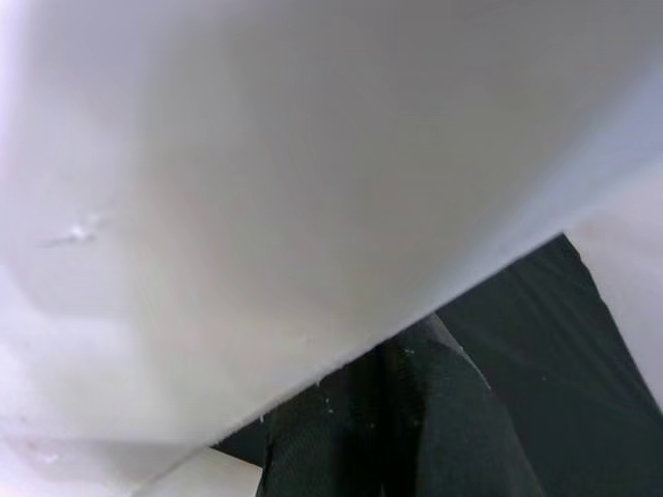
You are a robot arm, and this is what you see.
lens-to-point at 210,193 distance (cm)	9.7
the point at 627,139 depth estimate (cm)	12.3
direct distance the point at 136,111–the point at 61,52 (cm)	2.1
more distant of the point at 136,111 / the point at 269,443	point at 136,111
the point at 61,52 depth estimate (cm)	9.7
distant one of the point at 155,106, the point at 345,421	point at 155,106
